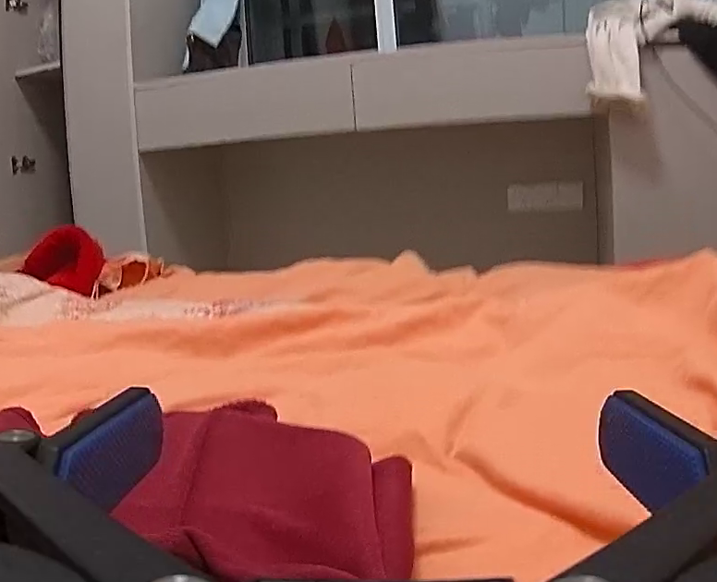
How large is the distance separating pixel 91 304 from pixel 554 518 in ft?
2.822

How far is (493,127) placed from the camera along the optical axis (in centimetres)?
212.3

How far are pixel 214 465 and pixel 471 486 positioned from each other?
0.128m

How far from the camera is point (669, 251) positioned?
5.172ft

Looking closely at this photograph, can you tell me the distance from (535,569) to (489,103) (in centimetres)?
152.4

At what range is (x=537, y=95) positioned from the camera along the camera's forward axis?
1.608m

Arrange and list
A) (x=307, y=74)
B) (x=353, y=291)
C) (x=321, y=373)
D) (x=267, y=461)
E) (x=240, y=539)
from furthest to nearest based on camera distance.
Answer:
1. (x=307, y=74)
2. (x=353, y=291)
3. (x=321, y=373)
4. (x=267, y=461)
5. (x=240, y=539)

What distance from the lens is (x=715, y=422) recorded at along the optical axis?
1.024ft

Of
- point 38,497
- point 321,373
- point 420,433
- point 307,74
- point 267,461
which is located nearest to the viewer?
point 38,497

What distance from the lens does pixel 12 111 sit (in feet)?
6.711

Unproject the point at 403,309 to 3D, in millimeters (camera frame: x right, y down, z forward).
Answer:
(39, 17, 608)

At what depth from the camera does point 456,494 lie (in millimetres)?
329

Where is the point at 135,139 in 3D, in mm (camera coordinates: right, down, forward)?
(-660, -438, 1925)

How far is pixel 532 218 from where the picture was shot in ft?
7.053

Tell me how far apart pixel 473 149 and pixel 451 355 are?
1.734 meters

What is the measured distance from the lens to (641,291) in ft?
1.825

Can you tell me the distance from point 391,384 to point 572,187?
5.911 feet

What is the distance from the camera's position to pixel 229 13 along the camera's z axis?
6.591ft

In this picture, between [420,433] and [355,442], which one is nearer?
[355,442]

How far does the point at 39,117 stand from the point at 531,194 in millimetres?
1695

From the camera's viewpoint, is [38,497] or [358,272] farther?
[358,272]

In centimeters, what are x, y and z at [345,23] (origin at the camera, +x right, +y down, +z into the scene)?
(-5.4, -98.5, 241.8)

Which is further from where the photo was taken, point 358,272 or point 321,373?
point 358,272
